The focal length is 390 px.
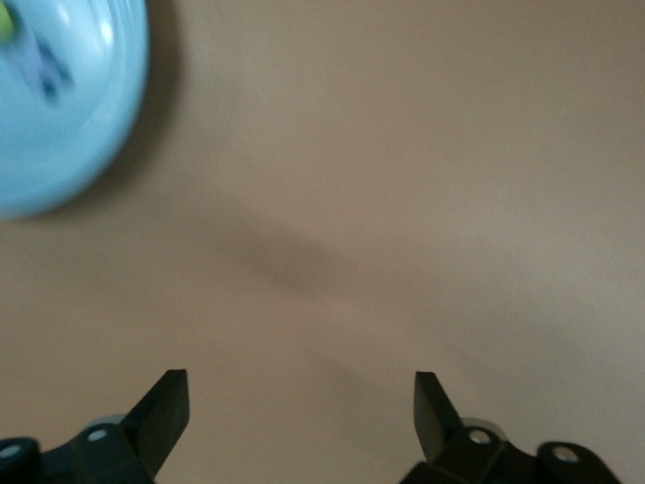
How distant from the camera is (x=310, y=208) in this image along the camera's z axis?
0.234 meters

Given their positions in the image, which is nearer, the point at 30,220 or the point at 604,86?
the point at 604,86

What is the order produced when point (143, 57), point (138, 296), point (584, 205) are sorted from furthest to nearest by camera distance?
point (138, 296), point (584, 205), point (143, 57)

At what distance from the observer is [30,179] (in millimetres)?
220

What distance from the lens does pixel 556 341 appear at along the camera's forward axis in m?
0.241

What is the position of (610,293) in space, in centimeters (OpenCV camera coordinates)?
(17.2, 2.9, 23.5)

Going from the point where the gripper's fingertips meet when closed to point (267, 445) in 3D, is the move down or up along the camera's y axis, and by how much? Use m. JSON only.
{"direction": "down", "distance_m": 0.072}

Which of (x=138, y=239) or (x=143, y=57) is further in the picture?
(x=138, y=239)

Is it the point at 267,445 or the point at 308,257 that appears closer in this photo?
the point at 308,257

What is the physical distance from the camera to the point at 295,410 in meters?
0.258

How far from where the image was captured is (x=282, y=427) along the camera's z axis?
260mm

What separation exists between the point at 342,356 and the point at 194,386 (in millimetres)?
101

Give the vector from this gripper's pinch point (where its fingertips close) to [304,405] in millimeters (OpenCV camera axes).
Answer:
(-3, 43, 93)

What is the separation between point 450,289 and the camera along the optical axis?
0.239 metres

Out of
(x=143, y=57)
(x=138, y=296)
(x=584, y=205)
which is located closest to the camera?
(x=143, y=57)

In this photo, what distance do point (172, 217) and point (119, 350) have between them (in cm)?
9.8

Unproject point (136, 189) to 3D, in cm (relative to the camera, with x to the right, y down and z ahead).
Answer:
(-11.5, -3.5, 23.7)

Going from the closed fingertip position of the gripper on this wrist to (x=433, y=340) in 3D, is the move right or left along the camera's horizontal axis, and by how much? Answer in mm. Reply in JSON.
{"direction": "right", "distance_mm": 78}

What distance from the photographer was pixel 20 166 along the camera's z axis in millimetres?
223

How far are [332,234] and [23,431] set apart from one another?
25.5 centimetres

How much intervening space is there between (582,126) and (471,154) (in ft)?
0.207

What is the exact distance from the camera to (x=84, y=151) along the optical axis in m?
0.216

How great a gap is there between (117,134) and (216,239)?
0.078 m

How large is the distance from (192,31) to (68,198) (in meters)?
0.126

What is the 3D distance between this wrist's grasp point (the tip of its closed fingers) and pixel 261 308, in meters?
0.091

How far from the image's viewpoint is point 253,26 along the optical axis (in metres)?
0.218

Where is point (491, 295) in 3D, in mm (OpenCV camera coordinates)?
(101, 30, 238)
